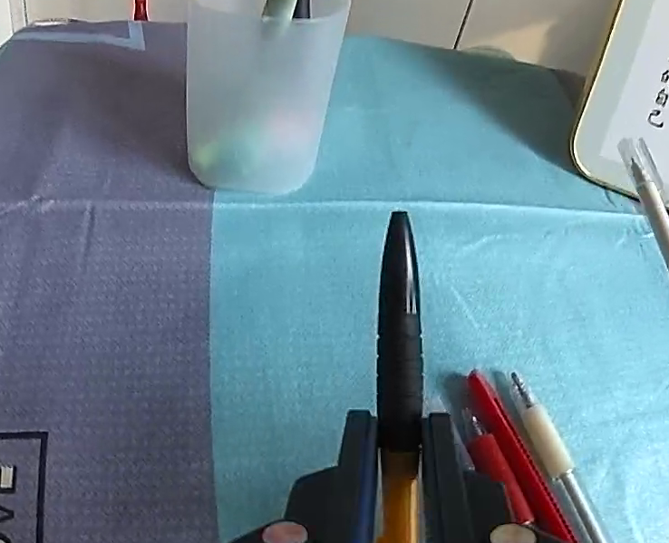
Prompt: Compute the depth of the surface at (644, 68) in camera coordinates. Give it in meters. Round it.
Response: The camera is 0.28 m from the surface at (644, 68).

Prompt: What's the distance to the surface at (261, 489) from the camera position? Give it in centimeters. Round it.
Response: Approximately 18 cm.

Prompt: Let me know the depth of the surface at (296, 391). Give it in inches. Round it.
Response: Estimated at 8 in.

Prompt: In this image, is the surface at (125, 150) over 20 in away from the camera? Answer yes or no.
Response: no

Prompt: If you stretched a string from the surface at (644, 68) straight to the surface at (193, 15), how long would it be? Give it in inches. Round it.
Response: ~10 in

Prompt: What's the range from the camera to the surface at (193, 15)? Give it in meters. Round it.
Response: About 0.20 m from the camera.

